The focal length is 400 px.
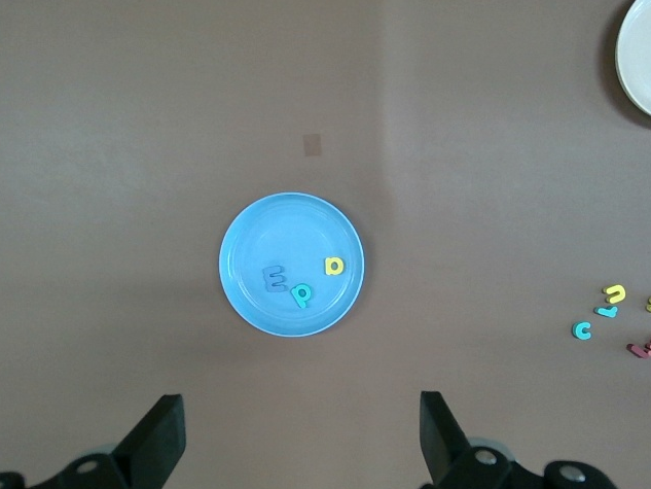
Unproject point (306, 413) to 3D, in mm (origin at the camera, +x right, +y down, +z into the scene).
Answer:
(-27, 247, 580)

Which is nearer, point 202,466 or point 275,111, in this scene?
point 275,111

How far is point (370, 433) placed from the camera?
0.579 meters

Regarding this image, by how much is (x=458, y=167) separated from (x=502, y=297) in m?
0.193

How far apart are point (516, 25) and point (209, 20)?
0.415m

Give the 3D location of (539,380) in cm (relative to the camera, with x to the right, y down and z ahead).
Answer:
(30.9, 19.6, 56.6)

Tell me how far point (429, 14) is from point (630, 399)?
613 millimetres

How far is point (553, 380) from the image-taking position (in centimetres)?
56.6

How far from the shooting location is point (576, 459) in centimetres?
57.3

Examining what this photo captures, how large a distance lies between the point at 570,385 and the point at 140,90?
0.739 meters

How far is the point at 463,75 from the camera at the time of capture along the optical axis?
53.8 centimetres

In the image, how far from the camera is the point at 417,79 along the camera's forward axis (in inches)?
21.28

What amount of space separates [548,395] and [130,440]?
2.008 feet

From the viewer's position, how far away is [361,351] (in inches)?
22.46

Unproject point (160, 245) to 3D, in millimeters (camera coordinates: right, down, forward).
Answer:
(-234, 1, 568)

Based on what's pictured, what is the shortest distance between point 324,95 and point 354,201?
0.150m

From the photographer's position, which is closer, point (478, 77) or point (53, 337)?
point (478, 77)

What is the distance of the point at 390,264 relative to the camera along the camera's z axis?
1.838 feet

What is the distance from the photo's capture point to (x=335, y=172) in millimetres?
553

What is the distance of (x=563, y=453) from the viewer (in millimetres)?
573
